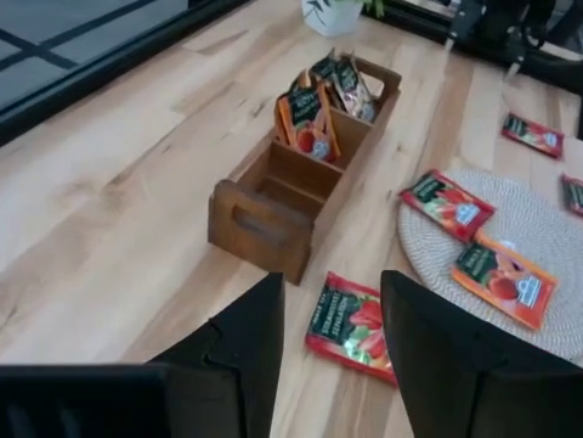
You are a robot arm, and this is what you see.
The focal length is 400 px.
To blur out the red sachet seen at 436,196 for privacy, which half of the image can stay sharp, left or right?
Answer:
Left
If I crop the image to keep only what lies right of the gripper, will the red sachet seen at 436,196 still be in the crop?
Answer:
Yes
